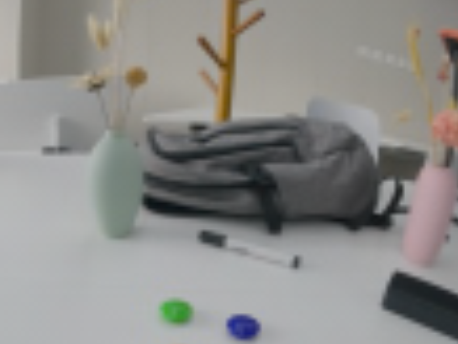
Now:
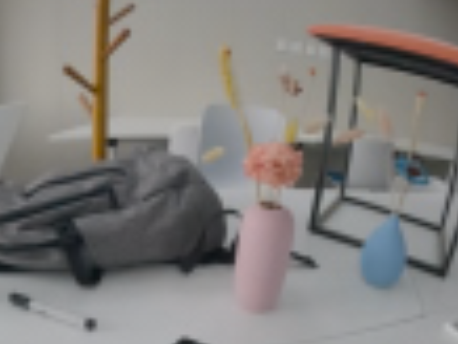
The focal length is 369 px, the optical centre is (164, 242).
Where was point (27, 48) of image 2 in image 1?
[116, 31]
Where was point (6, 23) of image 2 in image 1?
[95, 4]
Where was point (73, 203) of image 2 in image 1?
[258, 150]
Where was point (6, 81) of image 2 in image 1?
[93, 62]
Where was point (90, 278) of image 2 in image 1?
[276, 225]
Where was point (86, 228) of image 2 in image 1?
[278, 174]
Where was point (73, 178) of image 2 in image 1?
[252, 129]
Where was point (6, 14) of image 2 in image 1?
out of view
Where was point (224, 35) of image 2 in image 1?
[310, 36]
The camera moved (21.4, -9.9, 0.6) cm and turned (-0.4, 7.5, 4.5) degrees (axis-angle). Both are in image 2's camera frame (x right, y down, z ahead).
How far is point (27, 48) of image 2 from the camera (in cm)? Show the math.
Match in image 1: (116, 31)
Lens distortion: too large to triangulate
Depth ≈ 221.0 cm
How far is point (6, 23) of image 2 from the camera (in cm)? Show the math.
Match in image 1: (95, 4)
Lens distortion: too large to triangulate
Depth ≈ 209.5 cm
